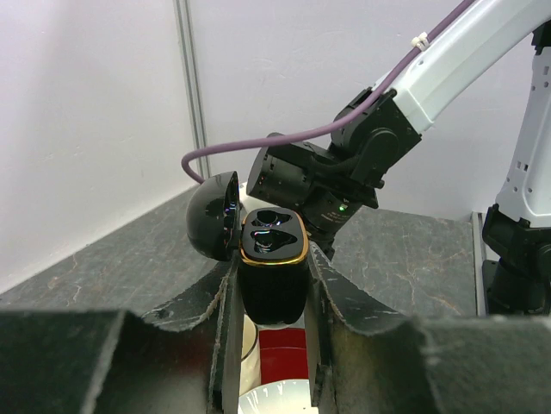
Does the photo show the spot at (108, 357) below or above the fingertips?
below
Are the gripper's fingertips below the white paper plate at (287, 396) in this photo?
no
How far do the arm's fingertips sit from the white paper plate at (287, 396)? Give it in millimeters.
240
